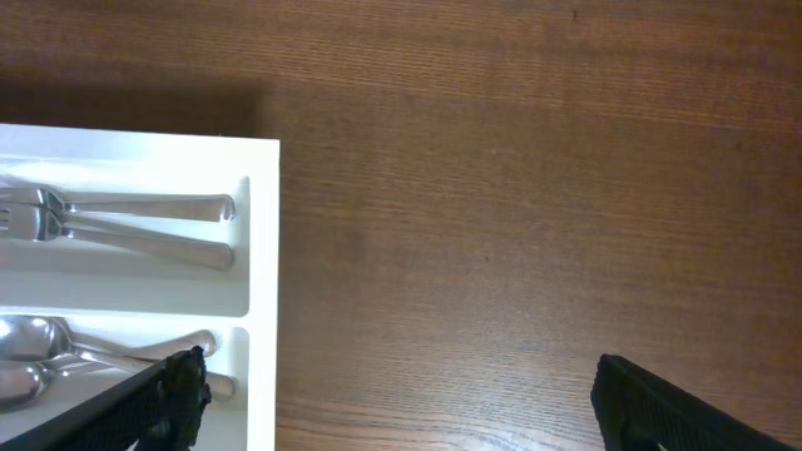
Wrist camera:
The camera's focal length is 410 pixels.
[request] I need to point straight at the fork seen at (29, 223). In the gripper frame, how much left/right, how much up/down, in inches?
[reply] Move 10.7 in left and 2.0 in down.
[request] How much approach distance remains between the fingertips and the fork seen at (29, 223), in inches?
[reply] Around 7.7 in forward.
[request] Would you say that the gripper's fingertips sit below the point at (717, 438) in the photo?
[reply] No.
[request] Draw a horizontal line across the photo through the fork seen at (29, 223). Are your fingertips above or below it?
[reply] In the photo, the fingertips are below the fork seen at (29, 223).
